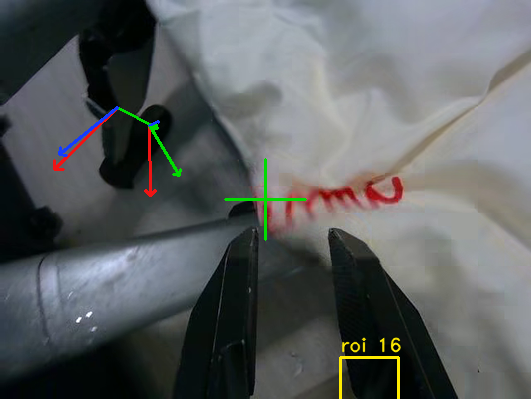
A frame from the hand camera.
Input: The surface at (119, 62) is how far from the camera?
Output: ~41.4 cm
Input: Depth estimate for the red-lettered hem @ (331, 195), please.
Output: ~13.4 cm
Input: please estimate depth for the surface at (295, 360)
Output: ~64.2 cm
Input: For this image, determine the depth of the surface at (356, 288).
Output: ~8.2 cm
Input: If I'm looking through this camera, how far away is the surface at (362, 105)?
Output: ~14.3 cm
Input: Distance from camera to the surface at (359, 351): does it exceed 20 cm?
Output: No
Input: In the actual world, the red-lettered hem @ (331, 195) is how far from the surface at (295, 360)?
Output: ~59.1 cm
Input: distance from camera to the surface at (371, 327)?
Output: ~7.3 cm
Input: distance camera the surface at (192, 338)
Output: ~7.1 cm
